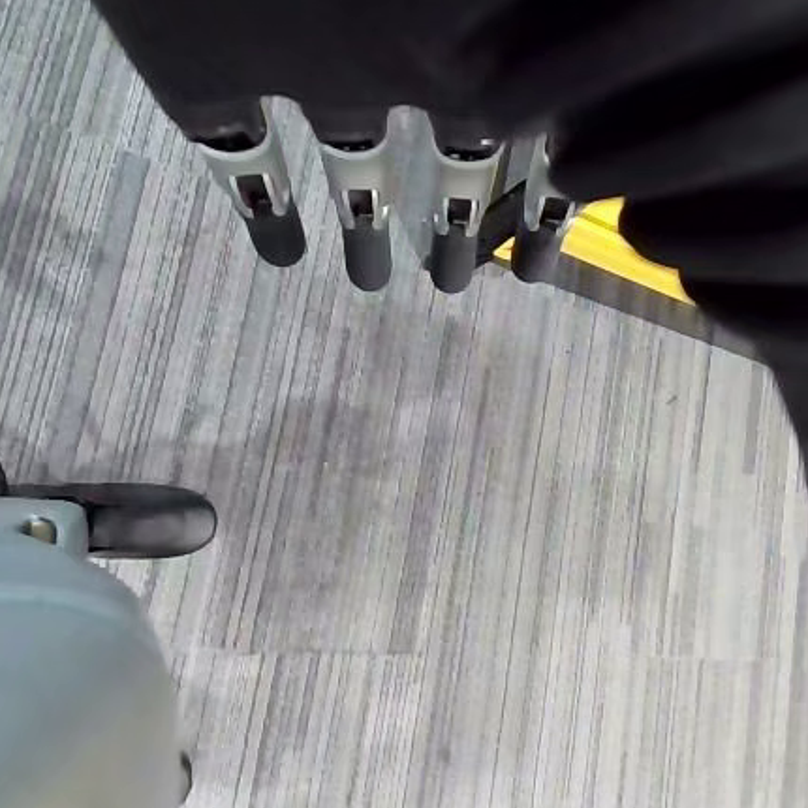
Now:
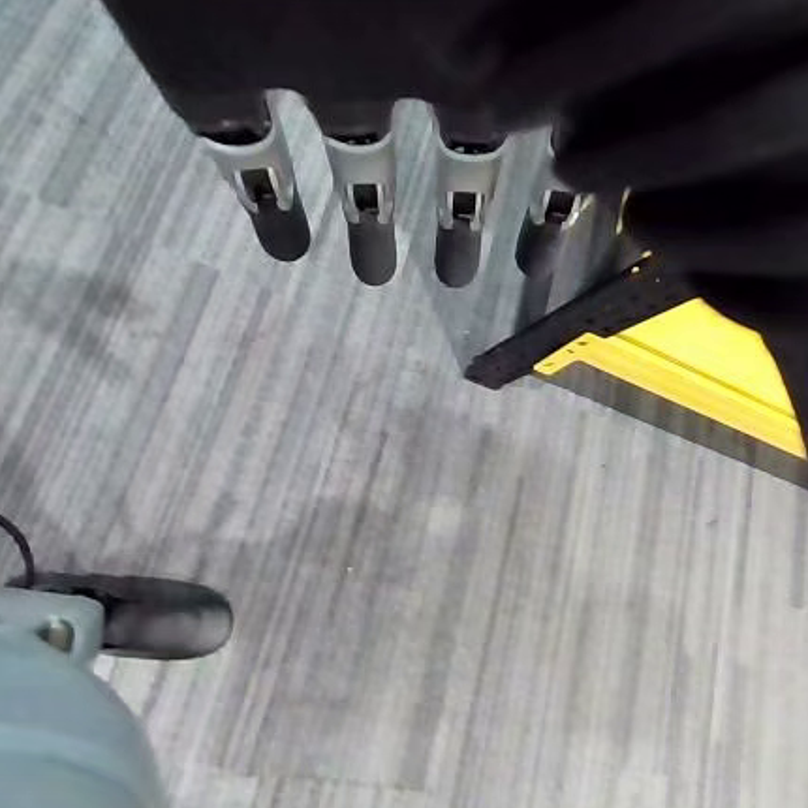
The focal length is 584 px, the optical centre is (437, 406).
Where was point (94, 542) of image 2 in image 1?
[65, 452]
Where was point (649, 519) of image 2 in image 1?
[613, 399]
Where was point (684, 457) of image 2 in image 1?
[646, 338]
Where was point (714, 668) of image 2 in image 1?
[673, 530]
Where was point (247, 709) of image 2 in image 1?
[238, 597]
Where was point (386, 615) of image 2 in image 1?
[364, 504]
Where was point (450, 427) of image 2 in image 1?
[413, 320]
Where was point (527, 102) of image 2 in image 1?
on the gripper
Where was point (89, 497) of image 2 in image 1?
[50, 409]
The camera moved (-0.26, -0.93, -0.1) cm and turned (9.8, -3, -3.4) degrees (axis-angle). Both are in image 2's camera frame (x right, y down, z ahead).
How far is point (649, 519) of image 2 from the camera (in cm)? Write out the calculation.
In image 1: (613, 399)
Lens distortion: small
With the camera's turn undone = (613, 399) rotated by (-9.8, 3, 3.4) degrees = (647, 512)
Disparity in y = 512 − 519 = -7 px, too small to triangulate
Depth by eye ≈ 82.3 cm
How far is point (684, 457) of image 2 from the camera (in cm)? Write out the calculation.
In image 1: (646, 338)
Lens distortion: small
With the camera's turn undone = (646, 338) rotated by (-9.8, 3, 3.4) degrees = (681, 451)
Disparity in y = 451 − 457 = -6 px, too small to triangulate
Depth by eye ≈ 87.0 cm
